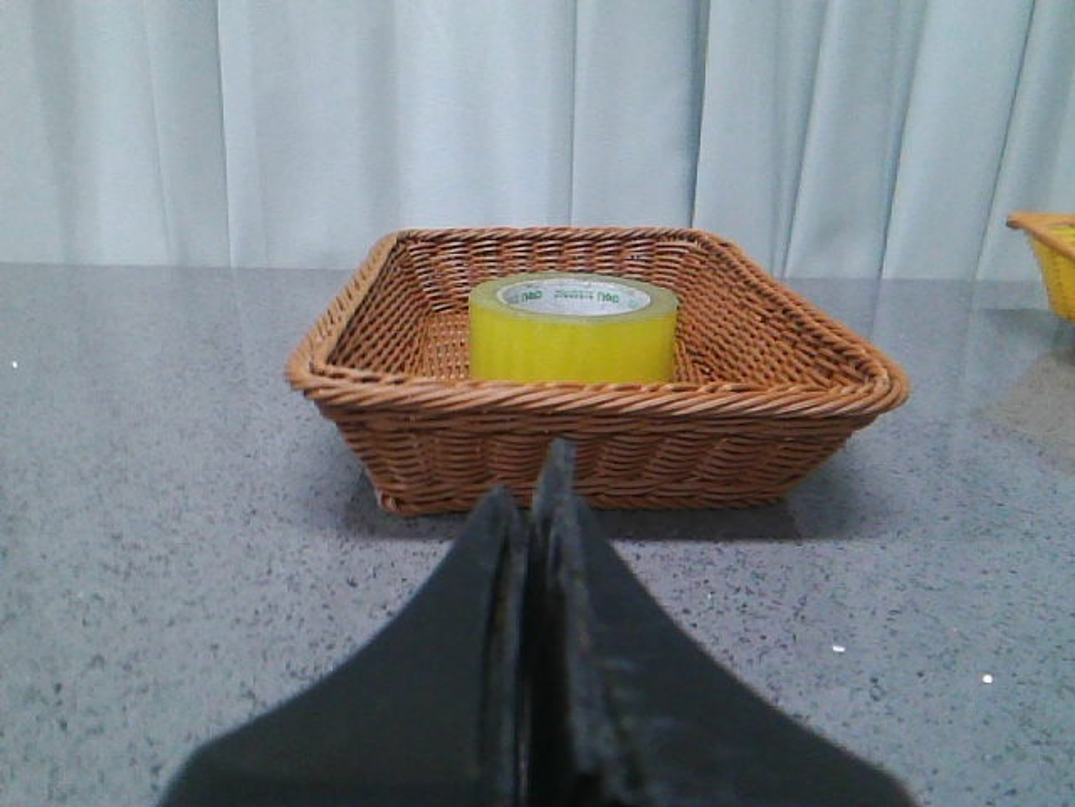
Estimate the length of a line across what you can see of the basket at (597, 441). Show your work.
Actual span ≈ 23.8 cm
Opposite edges: (288, 375), (890, 360)
Span in the image = √((890 - 288)² + (375 - 360)²) = 602 px
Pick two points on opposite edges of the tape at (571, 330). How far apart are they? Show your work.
Actual span ≈ 10.6 cm
Opposite edges: (469, 328), (676, 328)
Span in the image = 676 - 469 = 207 px
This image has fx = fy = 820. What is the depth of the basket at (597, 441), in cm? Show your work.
Distance from the camera = focal length · actual span / span in the image = 820 · 23.8 / 602 = 32.4 cm
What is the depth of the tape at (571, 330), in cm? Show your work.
Distance from the camera = focal length · actual span / span in the image = 820 · 10.6 / 207 = 42.0 cm
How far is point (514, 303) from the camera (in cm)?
46.2
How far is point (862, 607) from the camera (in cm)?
28.8
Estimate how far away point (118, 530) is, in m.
0.324
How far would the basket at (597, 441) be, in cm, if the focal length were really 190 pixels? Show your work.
Distance from the camera = focal length · actual span / span in the image = 190 · 23.8 / 602 = 7.5 cm
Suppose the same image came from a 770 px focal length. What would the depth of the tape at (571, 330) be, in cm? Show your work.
Distance from the camera = focal length · actual span / span in the image = 770 · 10.6 / 207 = 39.4 cm
